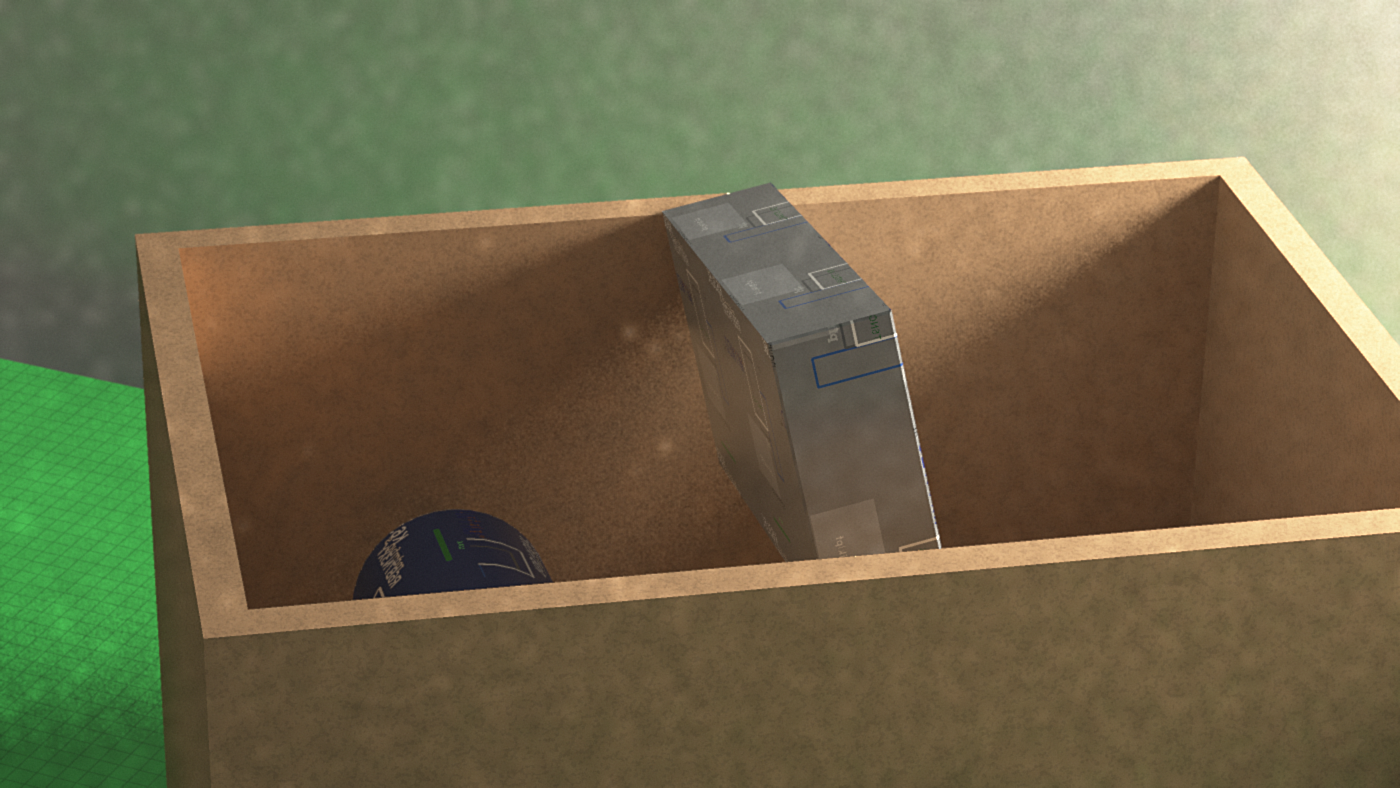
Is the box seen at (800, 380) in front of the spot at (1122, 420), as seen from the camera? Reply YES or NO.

YES

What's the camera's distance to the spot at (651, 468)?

Somewhere near 1.30 m.

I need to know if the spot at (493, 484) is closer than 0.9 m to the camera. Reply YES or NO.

NO

